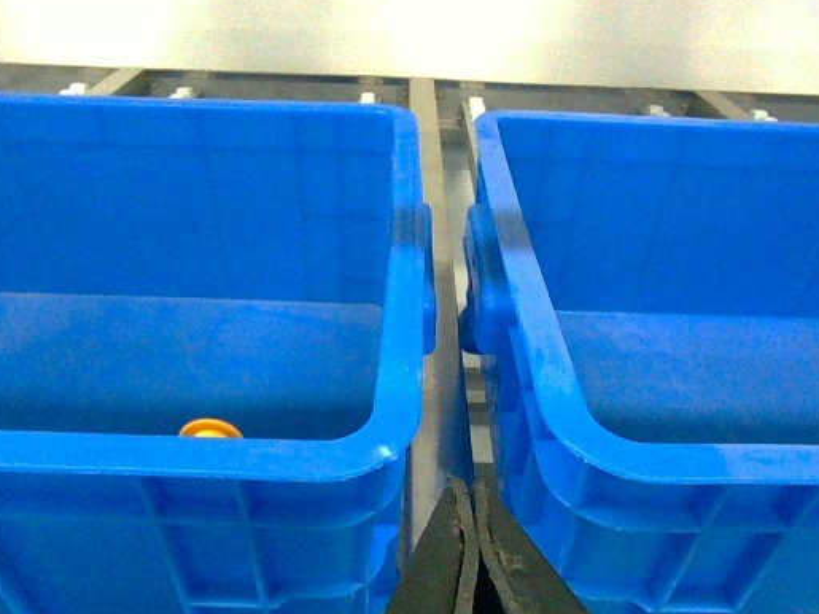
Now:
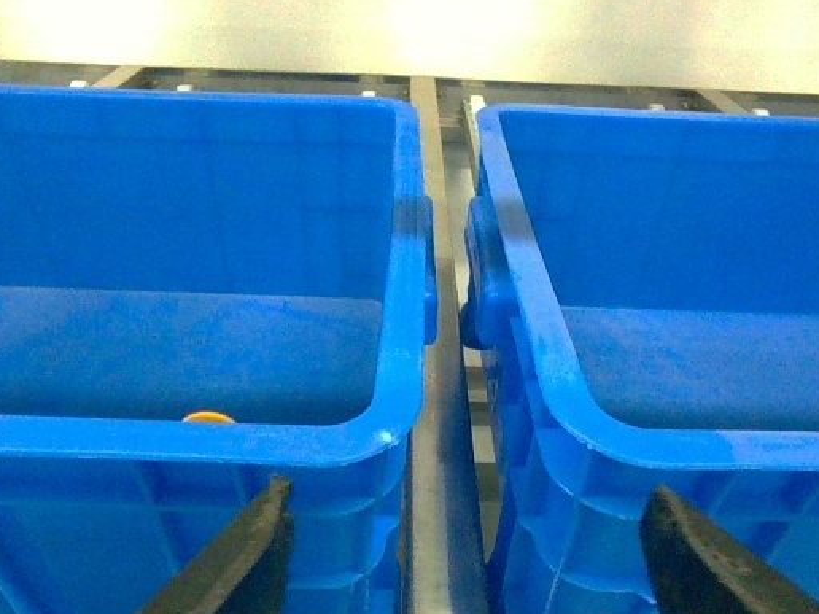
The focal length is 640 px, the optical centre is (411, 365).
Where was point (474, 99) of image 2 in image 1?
[473, 101]
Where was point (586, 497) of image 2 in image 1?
[582, 509]
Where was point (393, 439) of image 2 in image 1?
[392, 454]
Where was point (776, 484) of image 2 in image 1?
[770, 497]
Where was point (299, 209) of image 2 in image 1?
[299, 215]
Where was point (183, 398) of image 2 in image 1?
[184, 405]
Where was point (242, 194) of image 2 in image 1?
[242, 201]
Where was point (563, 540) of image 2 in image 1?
[561, 550]
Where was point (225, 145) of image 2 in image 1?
[224, 152]
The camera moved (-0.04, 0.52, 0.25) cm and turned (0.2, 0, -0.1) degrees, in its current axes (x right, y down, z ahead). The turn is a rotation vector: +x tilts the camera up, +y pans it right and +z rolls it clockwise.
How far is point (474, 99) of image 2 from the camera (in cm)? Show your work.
Match in image 1: (473, 101)
Lens distortion: small
With the camera's turn undone = (473, 101) rotated by (-0.2, 0, 0.1) degrees = (473, 104)
Disparity in y = 104 - 99 = 5 px, too small to triangulate
Estimated depth ≈ 97.3 cm
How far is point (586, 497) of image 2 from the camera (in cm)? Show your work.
Match in image 1: (582, 509)
Lens distortion: small
With the camera's turn undone = (582, 509) rotated by (-0.2, 0, 0.1) degrees = (582, 512)
Disparity in y = 512 - 497 = 15 px
Pixels from centre = 512 - 365 = 147 px
Depth = (focal length * move down - pixels from centre * move ahead) / disparity = (640 * 0.52 - 147 * 0.25) / 15 = (332.8 - 36.75) / 15 = 296.05 / 15 = 19.7 cm
